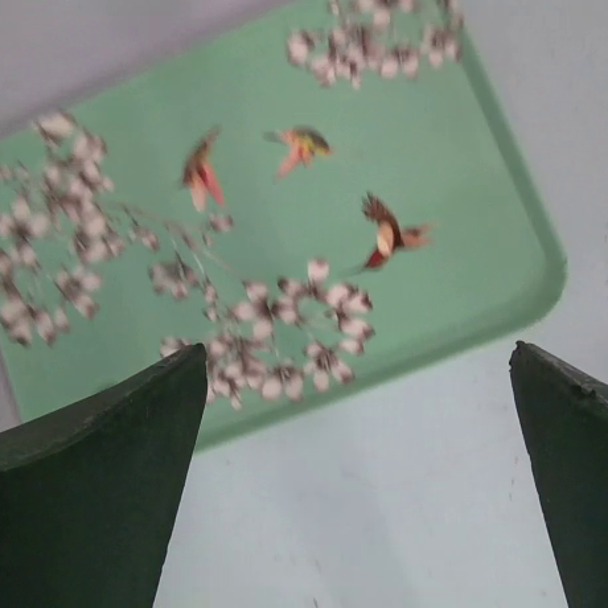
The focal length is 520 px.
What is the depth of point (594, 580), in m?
0.096
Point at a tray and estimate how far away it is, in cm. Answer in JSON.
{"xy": [303, 197], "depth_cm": 41.1}
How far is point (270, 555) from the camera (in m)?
0.403
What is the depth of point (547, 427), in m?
0.119
